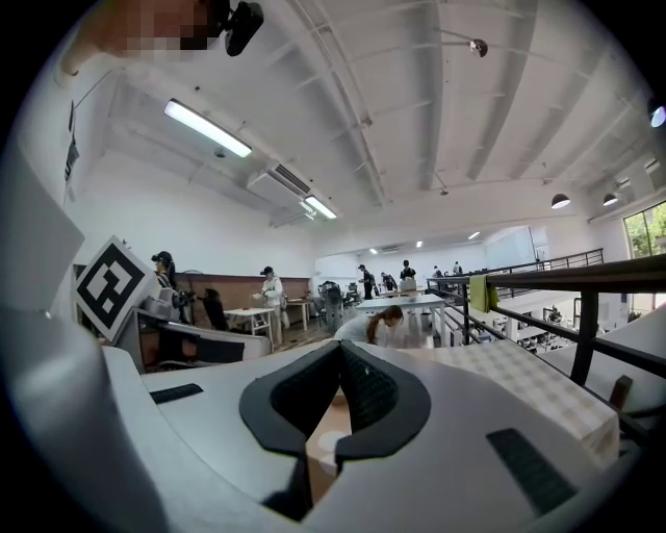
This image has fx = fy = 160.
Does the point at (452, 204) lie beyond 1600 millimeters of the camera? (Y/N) Y.
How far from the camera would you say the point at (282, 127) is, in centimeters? Its depth is about 180.4 centimeters.
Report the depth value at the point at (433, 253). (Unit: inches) It's about 226.7 inches away.
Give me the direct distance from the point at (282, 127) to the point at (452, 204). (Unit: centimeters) approx 441.1 centimeters
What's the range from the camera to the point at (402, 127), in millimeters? 2082 millimeters from the camera.
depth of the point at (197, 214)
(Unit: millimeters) Roughly 2168 millimeters.
